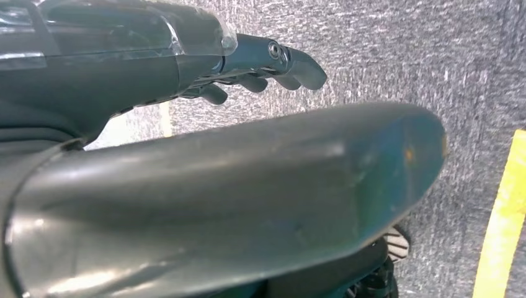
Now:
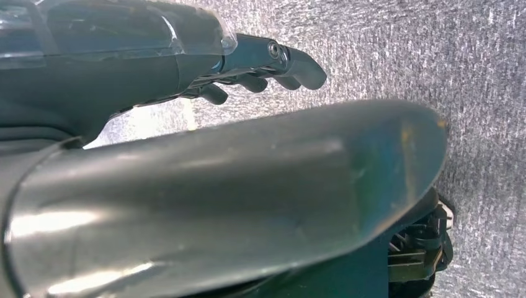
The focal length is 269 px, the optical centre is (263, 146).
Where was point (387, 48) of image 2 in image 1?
[359, 89]
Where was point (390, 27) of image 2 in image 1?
[363, 70]
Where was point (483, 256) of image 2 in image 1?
[432, 284]
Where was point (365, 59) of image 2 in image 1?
[339, 96]
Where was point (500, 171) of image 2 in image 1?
[449, 208]
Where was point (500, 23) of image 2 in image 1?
[453, 81]
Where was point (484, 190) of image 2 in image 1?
[435, 224]
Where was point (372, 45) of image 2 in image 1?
[346, 84]
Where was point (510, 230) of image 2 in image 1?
[455, 261]
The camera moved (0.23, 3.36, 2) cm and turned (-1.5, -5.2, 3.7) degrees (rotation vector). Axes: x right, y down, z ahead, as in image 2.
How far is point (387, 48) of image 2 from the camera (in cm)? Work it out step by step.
In image 1: (359, 89)
Lens distortion: small
With the camera's turn undone = (359, 89) rotated by (1.5, 5.2, -3.7) degrees = (384, 72)
Disparity in y = 72 - 48 = 24 px
Pixels from centre = 72 - 146 = -74 px
Depth = (focal length · move down - pixels from centre · move ahead) / disparity = (269 · 3.36 - (-74) · 2) / 24 = (903.84 - (-148)) / 24 = 1051.84 / 24 = 43.8 cm
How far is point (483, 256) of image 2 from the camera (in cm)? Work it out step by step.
In image 1: (432, 284)
Lens distortion: small
With the camera's turn undone = (432, 284) rotated by (1.5, 5.2, -3.7) degrees = (475, 271)
Disparity in y = 271 - 256 = 15 px
Pixels from centre = 271 - 146 = 125 px
Depth = (focal length · move down - pixels from centre · move ahead) / disparity = (269 · 3.36 - 125 · 2) / 15 = (903.84 - 250) / 15 = 653.84 / 15 = 43.6 cm
